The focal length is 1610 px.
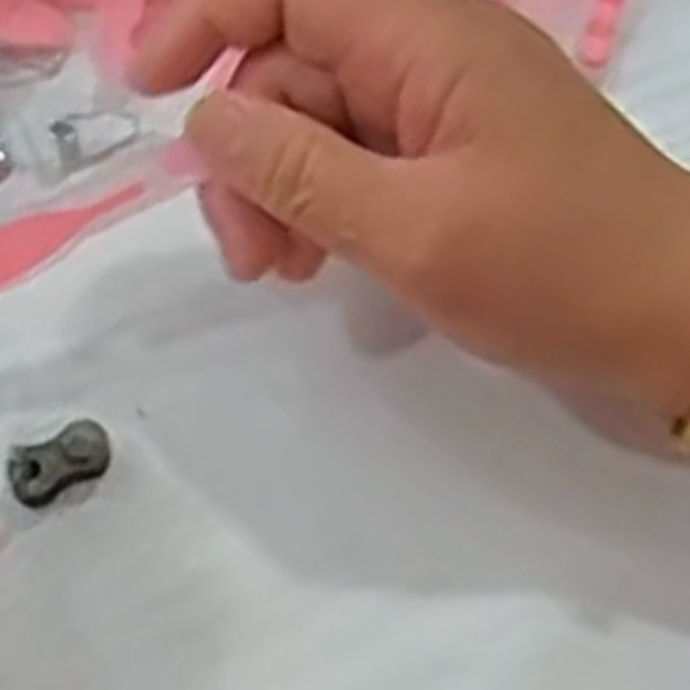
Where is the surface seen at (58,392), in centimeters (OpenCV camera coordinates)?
(-6.6, 1.1, 37.1)

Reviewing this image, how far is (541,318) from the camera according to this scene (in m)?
0.313

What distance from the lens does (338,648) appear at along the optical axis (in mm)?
350

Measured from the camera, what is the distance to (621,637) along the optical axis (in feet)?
1.162

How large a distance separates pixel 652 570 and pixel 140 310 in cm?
12.9

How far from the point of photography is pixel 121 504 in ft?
1.183

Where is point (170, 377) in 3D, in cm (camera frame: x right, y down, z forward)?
(-4.0, 0.8, 37.3)

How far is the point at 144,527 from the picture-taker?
1.178 feet

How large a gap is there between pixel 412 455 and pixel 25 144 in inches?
4.91

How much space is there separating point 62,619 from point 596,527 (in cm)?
11.8

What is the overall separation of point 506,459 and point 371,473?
30mm

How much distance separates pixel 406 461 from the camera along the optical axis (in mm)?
366

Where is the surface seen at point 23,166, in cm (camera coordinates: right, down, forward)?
(-8.0, -4.4, 39.6)

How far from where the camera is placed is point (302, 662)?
348mm

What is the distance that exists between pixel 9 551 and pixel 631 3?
0.208m

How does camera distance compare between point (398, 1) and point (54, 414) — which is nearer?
point (398, 1)

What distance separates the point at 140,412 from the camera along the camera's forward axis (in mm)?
370

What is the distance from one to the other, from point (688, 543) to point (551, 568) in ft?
0.100

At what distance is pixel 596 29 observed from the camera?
1.353ft

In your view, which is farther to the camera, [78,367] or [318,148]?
[78,367]
